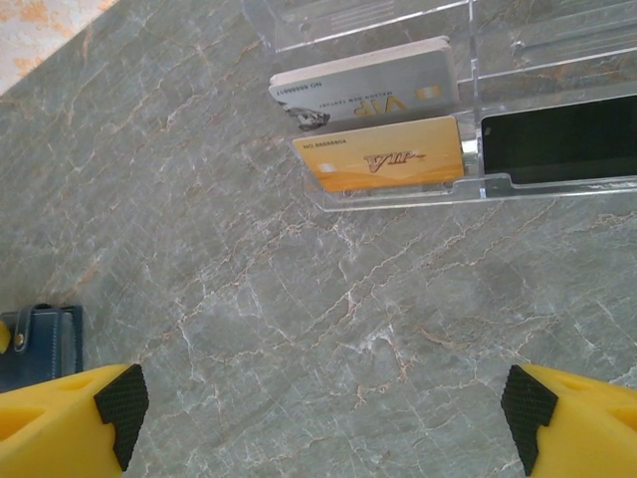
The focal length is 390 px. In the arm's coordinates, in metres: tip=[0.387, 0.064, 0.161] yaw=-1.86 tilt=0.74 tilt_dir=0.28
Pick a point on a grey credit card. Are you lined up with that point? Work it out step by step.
Grey credit card: at (369, 81)
Spot straight below the gripper: (434, 330)
Offset right in the image ≈ -0.012 m
Offset up in the image ≈ 0.120 m
Image right, in the arm's axes = (cos(yaw), sin(yaw)) = (cos(-1.86), sin(-1.86)) = (-0.285, -0.958)
Image up, in the arm's axes = (-sin(yaw), cos(yaw)) = (0.958, -0.285)
Move = offset right × image right + offset up × image up = -0.012 × (-0.285, -0.958) + 0.120 × (0.958, -0.285) = (0.118, -0.023) m
Goal = tip + move = (0.387, 0.064) + (0.118, -0.023) = (0.505, 0.041) m
Length of the move = √(0.118² + (-0.023)²) = 0.120 m
Lined up (within 0.02 m)? 0.120 ≥ 0.02, so no
